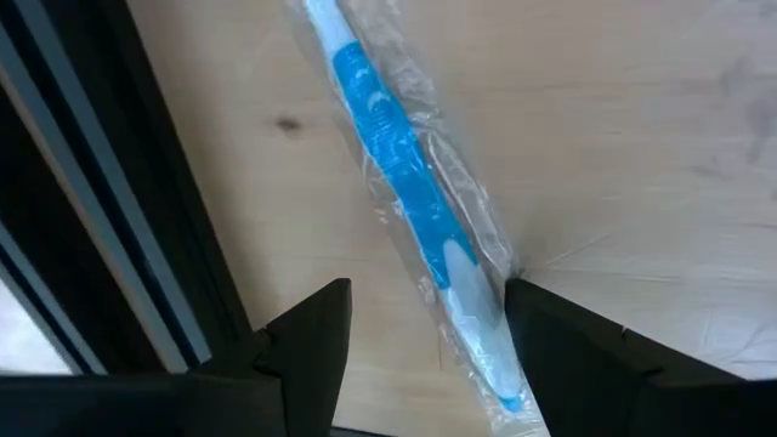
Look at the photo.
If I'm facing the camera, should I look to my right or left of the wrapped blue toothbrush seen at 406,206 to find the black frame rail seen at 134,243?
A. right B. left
A. right
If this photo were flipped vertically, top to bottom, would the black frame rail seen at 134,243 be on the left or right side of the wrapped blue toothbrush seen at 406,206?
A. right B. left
B. left
